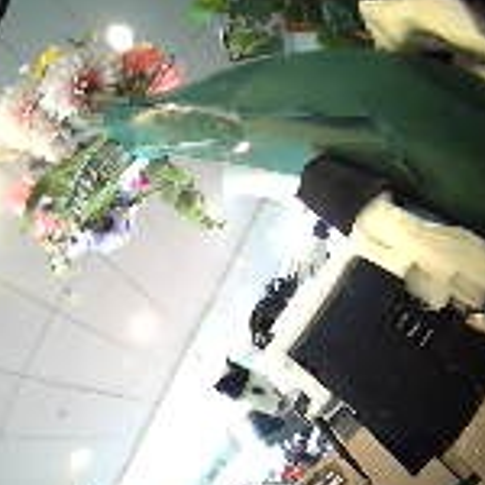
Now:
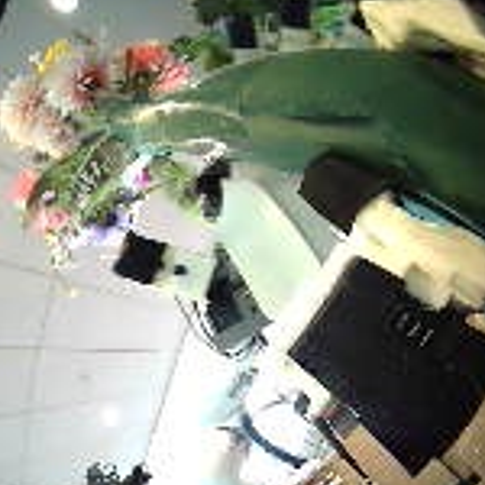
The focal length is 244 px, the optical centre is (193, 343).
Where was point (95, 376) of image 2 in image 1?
[72, 413]
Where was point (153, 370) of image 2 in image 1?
[130, 415]
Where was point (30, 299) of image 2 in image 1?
[25, 326]
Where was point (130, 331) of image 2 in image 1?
[116, 374]
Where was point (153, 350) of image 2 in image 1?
[132, 396]
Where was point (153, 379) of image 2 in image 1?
[130, 425]
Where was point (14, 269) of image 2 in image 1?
[15, 294]
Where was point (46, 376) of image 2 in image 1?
[26, 405]
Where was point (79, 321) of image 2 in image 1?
[67, 357]
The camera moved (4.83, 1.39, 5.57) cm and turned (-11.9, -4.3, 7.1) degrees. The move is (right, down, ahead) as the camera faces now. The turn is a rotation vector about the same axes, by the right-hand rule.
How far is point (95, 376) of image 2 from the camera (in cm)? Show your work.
Same point in image 1: (72, 413)
Lens distortion: too large to triangulate
Estimated depth ~ 241.9 cm
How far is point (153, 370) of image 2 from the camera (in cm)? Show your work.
Same point in image 1: (130, 415)
Lens distortion: small
Without the rotation = (130, 415) rotated by (11.9, 4.3, -7.1) degrees = (157, 367)
Shift in x = 157 - 153 = 4 px, too small to triangulate
Estimated depth ~ 333.1 cm
